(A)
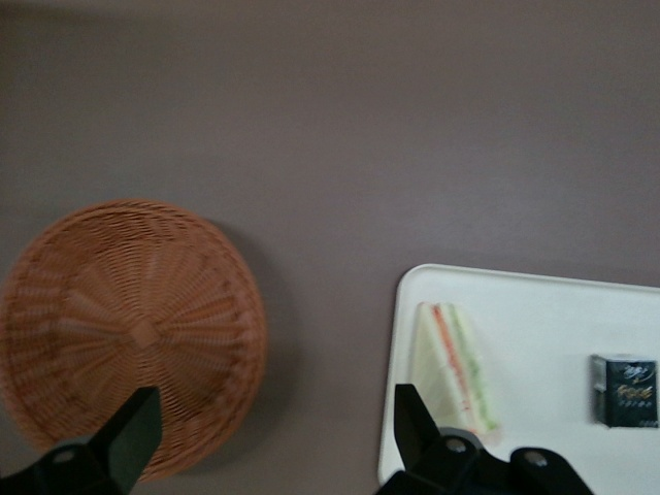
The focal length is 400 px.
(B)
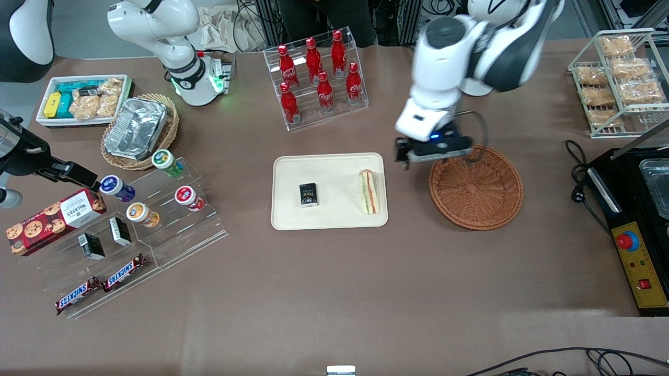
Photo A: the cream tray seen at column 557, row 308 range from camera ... 45.0 cm.
